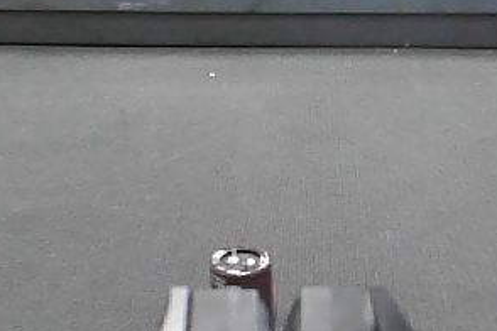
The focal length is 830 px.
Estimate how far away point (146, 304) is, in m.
0.435
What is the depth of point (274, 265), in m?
0.472
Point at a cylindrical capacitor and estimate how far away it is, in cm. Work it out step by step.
Location: (239, 267)
Edges: (212, 282), (271, 282)
Size in the image = 271 − 212 = 59 px
Actual size ≈ 2.9 cm
Distance from the camera = focal length × actual size / size in the image = 830 × 2.9 / 59 = 40.8 cm
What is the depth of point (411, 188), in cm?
57.0
